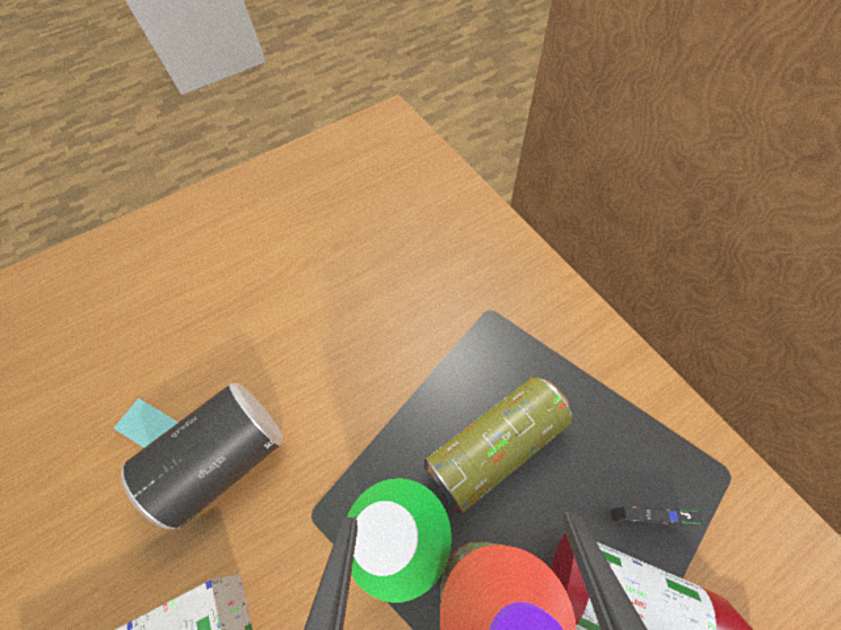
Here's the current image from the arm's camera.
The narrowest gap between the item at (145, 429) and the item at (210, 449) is 2 cm.
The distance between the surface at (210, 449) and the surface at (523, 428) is 26 cm.
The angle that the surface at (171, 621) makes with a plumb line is 90 deg.
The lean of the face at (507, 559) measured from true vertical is 26 deg.
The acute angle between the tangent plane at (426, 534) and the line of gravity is 26 deg.
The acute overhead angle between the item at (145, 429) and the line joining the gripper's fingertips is 28 deg.
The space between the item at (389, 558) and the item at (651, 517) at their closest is 14 cm.
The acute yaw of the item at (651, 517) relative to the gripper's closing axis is 4 deg.
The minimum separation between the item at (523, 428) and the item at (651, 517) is 7 cm.
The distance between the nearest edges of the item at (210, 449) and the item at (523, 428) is 13 cm.
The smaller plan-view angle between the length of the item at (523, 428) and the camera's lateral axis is 36 deg.
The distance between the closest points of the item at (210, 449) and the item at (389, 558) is 11 cm.
